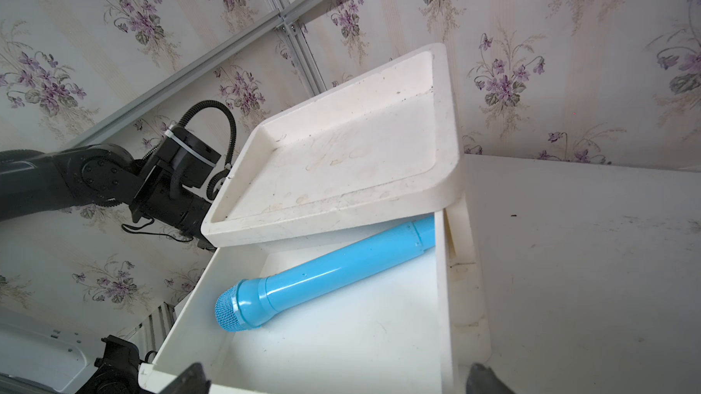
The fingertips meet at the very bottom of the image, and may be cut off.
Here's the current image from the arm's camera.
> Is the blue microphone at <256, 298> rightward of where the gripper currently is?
no
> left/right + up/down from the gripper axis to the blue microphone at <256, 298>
0.076 m to the left / 0.083 m down
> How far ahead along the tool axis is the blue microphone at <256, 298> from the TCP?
0.138 m
